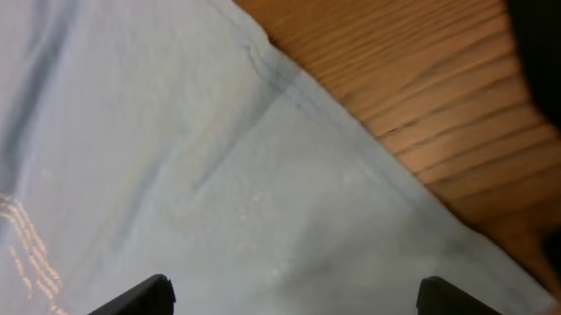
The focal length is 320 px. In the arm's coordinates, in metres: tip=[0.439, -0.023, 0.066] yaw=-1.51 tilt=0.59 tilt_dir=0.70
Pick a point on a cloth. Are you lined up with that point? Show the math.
Cloth: at (182, 166)
Spot straight below the gripper: (349, 249)
Gap right in the image ≈ -0.111 m
Gap up in the image ≈ 0.044 m
Image right, in the arm's axes = (cos(yaw), sin(yaw)) = (cos(-1.51), sin(-1.51)) = (0.061, -0.998)
Image up, in the arm's axes = (-sin(yaw), cos(yaw)) = (0.998, 0.061)
Move = gap right × image right + gap up × image up = -0.111 × (0.061, -0.998) + 0.044 × (0.998, 0.061) = (0.037, 0.113) m
New position = tip + move = (0.439, -0.023) + (0.037, 0.113) = (0.476, 0.090) m
Distance to move = √(0.037² + 0.113²) = 0.119 m
Lined up (within 0.02 m)? 0.119 ≥ 0.02, so no
